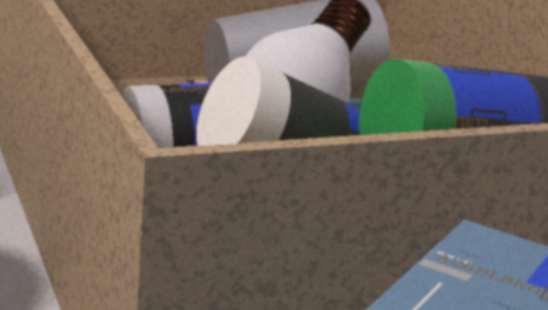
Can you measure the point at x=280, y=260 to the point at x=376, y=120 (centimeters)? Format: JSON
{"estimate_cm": 10.7}

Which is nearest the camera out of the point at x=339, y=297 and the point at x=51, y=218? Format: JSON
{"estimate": "point at x=339, y=297"}

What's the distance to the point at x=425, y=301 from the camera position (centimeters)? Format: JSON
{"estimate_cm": 24.8}

